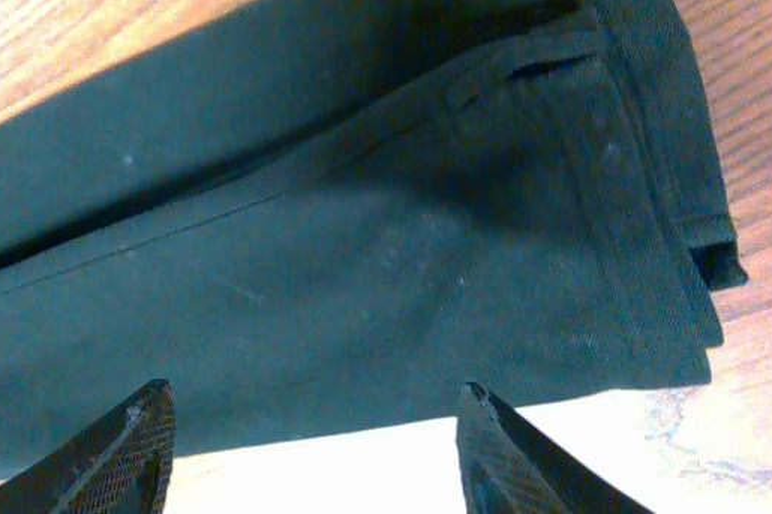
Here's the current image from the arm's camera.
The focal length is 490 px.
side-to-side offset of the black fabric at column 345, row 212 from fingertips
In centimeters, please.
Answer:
right: 1.0 cm
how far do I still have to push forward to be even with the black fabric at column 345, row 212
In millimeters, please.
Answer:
roughly 102 mm
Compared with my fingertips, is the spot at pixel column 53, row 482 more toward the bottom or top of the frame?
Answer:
bottom
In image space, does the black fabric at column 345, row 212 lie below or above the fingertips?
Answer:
above
